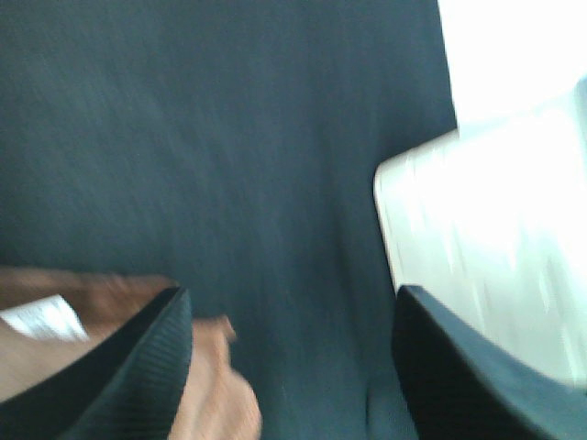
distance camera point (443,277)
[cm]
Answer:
Close to 38.5 centimetres.
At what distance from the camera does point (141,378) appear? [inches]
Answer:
Depth: 3.3 inches.
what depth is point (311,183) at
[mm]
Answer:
About 399 millimetres from the camera.
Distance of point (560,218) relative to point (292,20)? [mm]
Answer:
About 289 millimetres.
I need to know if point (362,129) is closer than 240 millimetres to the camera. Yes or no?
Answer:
no
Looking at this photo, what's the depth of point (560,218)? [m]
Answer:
Roughly 0.305 metres.
